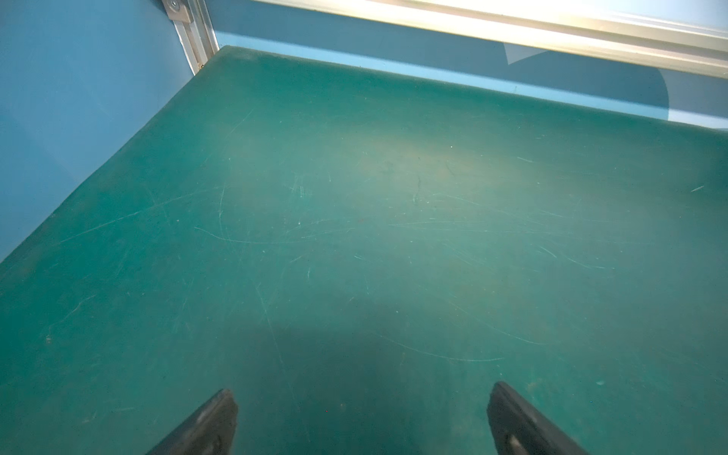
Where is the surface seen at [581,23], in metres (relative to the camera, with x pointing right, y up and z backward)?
(0.222, 0.202, -0.257)

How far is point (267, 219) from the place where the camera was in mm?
201

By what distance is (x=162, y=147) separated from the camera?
0.236 metres

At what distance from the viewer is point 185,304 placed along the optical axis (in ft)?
0.532

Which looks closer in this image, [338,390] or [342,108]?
[338,390]

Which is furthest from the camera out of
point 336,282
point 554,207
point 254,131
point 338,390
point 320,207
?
point 254,131

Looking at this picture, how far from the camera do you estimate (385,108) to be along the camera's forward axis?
29.6 centimetres

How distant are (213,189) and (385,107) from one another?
0.203 metres

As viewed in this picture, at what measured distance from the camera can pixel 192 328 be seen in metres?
0.155

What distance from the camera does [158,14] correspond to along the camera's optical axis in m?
0.298

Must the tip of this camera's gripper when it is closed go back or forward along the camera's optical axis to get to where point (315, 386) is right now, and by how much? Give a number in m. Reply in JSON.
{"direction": "forward", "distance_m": 0.050}

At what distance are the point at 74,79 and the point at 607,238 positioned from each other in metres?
0.484

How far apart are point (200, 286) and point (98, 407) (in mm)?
71

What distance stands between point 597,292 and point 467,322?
0.358ft

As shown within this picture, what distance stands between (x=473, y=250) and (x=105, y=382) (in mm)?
244

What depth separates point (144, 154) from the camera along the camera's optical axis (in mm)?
229

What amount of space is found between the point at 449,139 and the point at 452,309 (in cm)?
17.9

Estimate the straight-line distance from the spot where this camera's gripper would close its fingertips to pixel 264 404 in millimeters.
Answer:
75

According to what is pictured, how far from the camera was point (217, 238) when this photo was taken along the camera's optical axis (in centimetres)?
18.9

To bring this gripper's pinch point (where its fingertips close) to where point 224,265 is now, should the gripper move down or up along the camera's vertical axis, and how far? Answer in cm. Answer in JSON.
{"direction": "up", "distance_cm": 3.2}

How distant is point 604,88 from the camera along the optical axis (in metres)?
0.321

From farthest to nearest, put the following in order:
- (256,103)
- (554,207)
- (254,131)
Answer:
(256,103)
(254,131)
(554,207)

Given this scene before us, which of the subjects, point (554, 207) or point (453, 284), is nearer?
point (453, 284)

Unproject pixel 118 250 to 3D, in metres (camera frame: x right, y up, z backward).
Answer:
(-0.170, -0.008, -0.178)

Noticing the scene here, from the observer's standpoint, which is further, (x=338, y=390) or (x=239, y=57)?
(x=239, y=57)

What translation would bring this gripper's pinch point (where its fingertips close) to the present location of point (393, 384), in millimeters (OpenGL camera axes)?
(20, -29, -54)

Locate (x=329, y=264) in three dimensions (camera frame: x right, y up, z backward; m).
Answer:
(-0.023, -0.018, -0.184)
